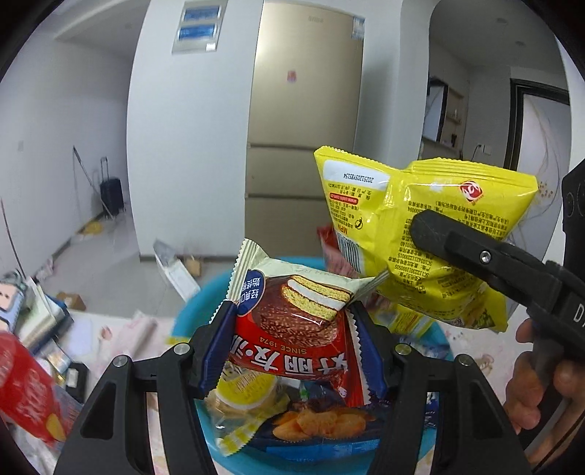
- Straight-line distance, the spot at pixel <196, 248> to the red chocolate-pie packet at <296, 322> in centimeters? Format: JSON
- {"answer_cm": 175.5}
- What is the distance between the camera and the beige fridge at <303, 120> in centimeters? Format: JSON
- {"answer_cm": 91.5}
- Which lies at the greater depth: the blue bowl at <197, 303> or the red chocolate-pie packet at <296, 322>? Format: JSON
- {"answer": "blue bowl"}
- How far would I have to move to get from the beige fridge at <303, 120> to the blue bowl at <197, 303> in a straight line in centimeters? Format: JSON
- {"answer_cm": 93.8}
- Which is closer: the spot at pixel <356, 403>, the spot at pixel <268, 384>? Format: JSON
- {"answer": "spot at pixel <356, 403>"}
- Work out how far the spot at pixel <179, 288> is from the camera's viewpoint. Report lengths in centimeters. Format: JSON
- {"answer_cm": 131.7}
